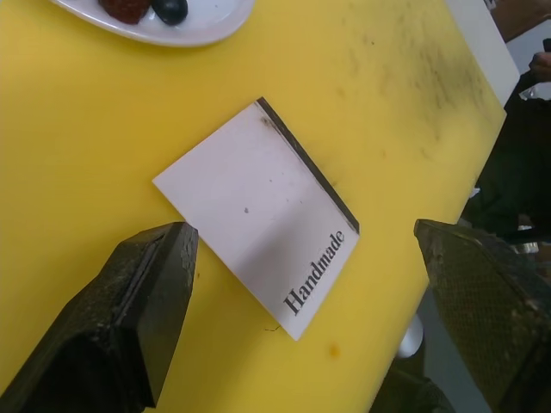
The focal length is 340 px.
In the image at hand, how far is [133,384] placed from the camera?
0.063 m

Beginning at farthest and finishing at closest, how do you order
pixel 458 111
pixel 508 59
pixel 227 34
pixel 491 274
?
pixel 508 59 → pixel 458 111 → pixel 227 34 → pixel 491 274

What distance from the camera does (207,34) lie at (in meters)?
0.138

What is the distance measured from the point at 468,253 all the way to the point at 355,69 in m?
0.175

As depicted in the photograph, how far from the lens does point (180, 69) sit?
13.8cm

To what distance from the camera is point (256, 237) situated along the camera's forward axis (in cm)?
13.6

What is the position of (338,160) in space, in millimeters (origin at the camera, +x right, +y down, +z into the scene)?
(34, -26, 187)

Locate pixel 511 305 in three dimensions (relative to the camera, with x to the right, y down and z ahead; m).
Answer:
(0.044, 0.018, 0.063)

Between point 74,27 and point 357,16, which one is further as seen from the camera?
point 357,16

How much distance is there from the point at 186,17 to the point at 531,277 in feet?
0.450

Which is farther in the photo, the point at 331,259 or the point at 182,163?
the point at 331,259

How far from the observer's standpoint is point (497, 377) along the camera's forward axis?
6.7cm

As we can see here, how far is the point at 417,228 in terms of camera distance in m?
0.105

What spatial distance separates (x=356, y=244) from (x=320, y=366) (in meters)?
0.064

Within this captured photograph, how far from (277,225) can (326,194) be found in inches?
1.43

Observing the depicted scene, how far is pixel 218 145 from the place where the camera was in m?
0.136

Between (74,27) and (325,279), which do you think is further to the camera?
(325,279)

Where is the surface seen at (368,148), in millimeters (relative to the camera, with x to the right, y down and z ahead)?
(55, -36, 207)

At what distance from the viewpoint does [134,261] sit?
0.235 ft

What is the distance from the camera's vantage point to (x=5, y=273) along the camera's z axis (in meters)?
0.089

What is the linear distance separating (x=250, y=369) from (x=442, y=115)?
25.6 centimetres

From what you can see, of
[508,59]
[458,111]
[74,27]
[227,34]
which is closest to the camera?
[74,27]
